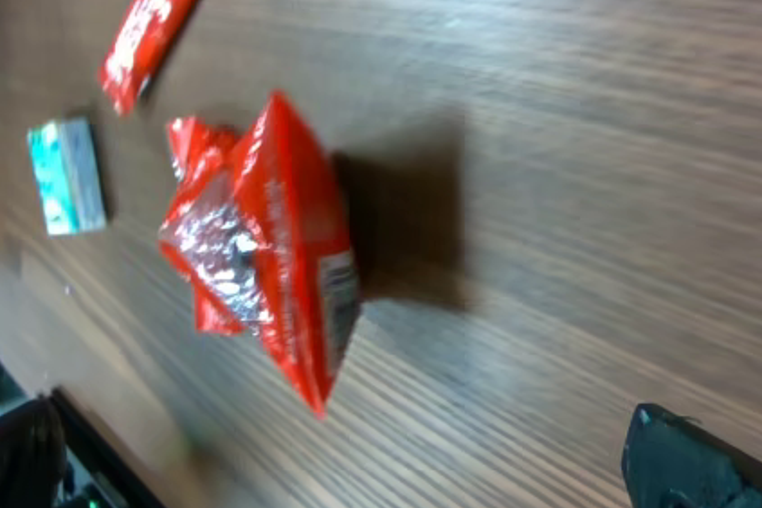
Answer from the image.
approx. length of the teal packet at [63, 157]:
7.3 cm
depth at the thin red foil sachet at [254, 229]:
19.4 cm
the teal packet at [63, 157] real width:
4.4 cm
